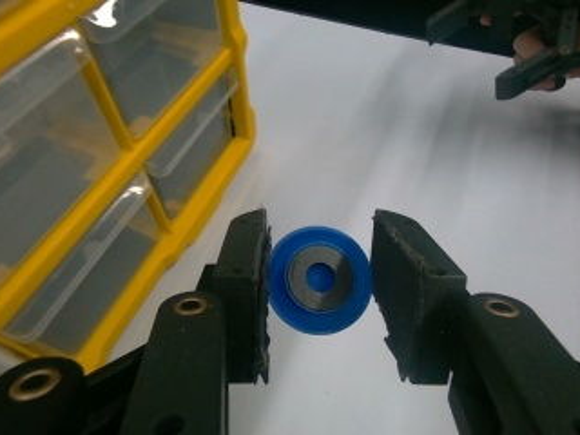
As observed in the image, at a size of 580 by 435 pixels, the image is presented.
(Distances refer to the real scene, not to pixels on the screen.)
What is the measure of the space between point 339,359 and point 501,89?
0.234m

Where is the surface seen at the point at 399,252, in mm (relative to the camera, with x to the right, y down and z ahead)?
(24, 8, 85)

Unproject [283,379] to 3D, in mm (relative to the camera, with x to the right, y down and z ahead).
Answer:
(-5, 116, 281)

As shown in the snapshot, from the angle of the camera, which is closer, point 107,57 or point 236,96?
point 107,57

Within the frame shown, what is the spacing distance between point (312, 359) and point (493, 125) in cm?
31.6

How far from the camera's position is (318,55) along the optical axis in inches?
19.58

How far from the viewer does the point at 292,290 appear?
3.38 inches

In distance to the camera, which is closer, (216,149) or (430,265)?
(430,265)

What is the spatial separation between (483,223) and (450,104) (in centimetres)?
15.9

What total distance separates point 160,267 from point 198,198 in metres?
0.069

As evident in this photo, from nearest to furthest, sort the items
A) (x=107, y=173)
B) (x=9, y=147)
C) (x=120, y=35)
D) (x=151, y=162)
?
(x=9, y=147) → (x=120, y=35) → (x=107, y=173) → (x=151, y=162)

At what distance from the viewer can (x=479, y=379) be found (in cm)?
6.3

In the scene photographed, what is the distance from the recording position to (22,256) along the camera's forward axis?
19.6 centimetres

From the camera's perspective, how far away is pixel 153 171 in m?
0.262

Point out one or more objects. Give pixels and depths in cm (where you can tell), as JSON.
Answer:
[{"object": "clear drawers", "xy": [73, 164]}, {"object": "blue disc", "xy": [319, 280], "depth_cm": 8.8}]

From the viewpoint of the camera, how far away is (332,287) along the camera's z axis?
0.087 m

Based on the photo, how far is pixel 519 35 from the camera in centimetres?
34.3

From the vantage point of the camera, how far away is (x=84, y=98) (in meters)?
0.199
